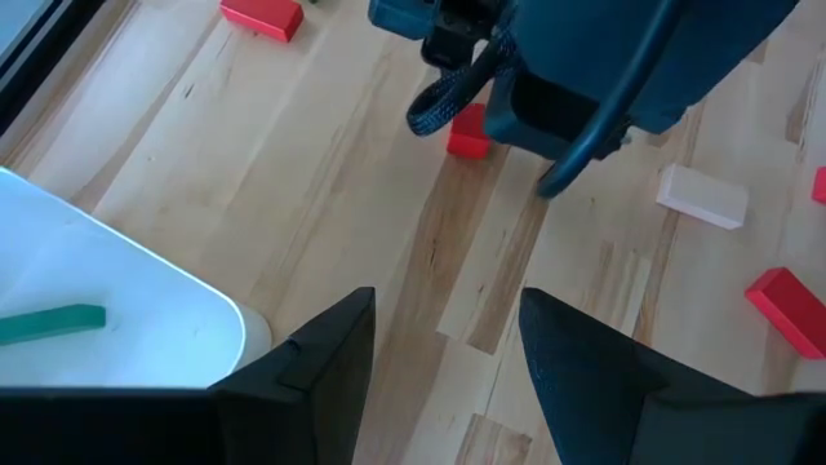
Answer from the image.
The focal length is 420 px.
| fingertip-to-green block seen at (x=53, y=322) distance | 29.2 cm. |
